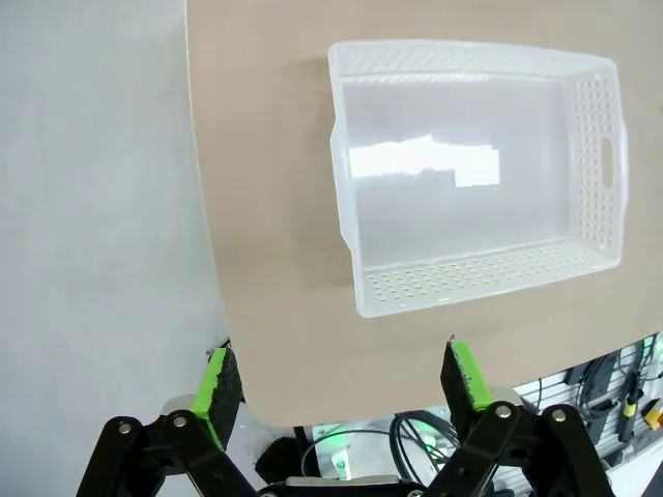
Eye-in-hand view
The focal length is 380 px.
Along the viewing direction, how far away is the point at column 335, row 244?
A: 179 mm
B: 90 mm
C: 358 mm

C

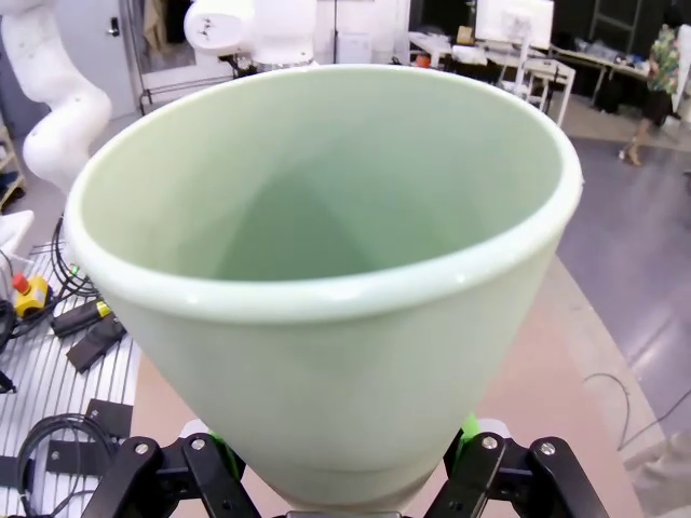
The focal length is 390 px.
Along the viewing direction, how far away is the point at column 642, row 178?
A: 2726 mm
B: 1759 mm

A

